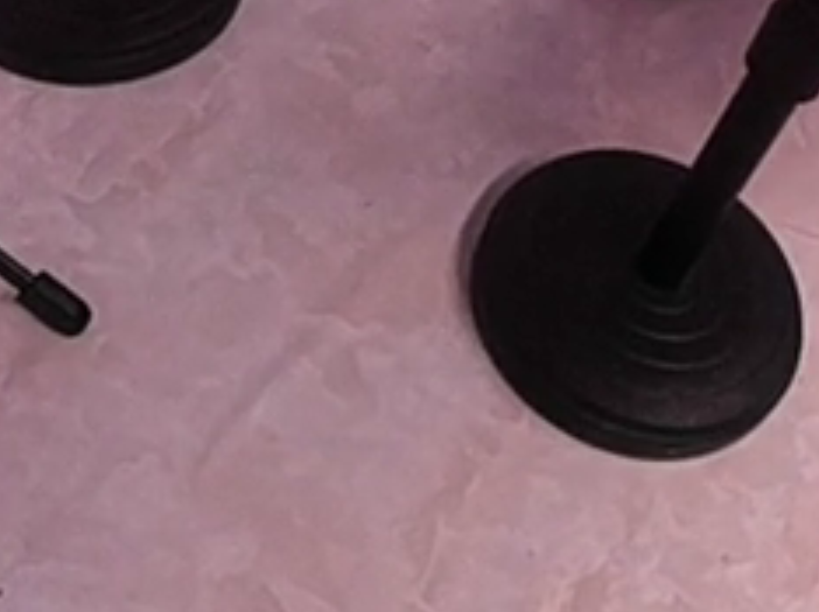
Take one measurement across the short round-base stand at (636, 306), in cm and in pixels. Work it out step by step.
Physical size ≈ 11.0 cm
Endpoints: (491, 210), (776, 400)
Size in pixels = √((776 − 491)² + (400 − 210)²) = 343 px
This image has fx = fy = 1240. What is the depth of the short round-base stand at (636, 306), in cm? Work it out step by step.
Distance from the camera = focal length × physical size / size in pixels = 1240 × 11.0 / 343 = 39.8 cm
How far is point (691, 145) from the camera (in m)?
0.446
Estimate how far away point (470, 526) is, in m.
0.359
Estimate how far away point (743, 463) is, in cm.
38.9
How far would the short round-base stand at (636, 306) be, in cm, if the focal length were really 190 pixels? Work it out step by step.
Distance from the camera = focal length × physical size / size in pixels = 190 × 11.0 / 343 = 6.1 cm
